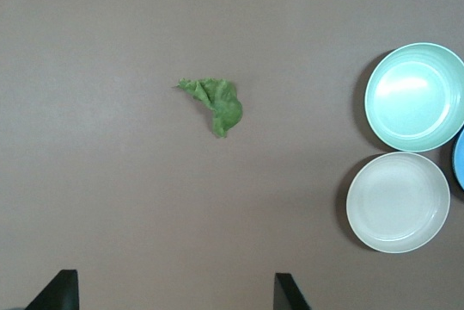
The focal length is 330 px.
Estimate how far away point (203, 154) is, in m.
0.647
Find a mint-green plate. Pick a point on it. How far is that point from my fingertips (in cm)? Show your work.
Where the fingertips would meet: pixel (176, 289), depth ≈ 16.4 cm
Mint-green plate: pixel (417, 96), depth ≈ 62.6 cm
Ahead = object depth − fingertip depth = 62.6 − 16.4 = 46.2 cm
Right of the fingertips ≈ 42.6 cm
Down from the fingertips ≈ -18.8 cm
Total distance = √(ahead² + right² + down²) = √(46.2² + 42.6² + (-18.8)²) = 65.6 cm
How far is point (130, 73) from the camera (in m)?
0.630
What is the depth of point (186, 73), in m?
0.629
